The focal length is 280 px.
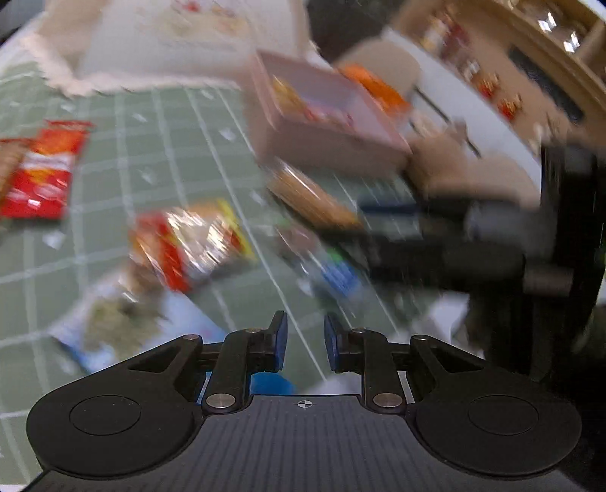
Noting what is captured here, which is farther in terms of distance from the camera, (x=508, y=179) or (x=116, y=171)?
(x=508, y=179)

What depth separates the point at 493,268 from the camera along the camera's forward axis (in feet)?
0.385

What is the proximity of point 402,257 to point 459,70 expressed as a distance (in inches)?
58.01

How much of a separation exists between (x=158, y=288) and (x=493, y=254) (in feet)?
0.659

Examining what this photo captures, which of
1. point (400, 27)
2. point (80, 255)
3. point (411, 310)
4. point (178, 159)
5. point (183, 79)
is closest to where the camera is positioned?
point (80, 255)

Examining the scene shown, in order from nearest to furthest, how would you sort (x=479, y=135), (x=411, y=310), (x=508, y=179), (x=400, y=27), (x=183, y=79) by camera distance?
(x=411, y=310) → (x=183, y=79) → (x=508, y=179) → (x=479, y=135) → (x=400, y=27)

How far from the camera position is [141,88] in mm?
285

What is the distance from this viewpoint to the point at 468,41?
3.186ft

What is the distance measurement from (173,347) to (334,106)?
477 millimetres

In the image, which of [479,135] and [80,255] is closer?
[80,255]

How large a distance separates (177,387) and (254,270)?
163mm

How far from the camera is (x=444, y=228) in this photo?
0.206 meters

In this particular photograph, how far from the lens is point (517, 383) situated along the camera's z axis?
0.054 metres

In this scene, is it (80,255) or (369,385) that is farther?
(80,255)

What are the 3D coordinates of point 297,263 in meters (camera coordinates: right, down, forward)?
(-0.005, 0.012, 0.250)

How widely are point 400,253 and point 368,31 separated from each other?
5.325 ft

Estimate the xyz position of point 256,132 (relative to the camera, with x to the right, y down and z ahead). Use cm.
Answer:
(-5.4, -13.3, 29.8)

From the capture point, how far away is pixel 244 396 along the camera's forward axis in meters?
0.063

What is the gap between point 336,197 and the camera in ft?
1.063

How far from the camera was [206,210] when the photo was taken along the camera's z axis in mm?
219

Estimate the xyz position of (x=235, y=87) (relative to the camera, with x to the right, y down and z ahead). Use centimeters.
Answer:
(-10.3, -24.5, 36.9)

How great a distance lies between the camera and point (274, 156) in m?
0.291

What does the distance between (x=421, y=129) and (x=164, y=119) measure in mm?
370
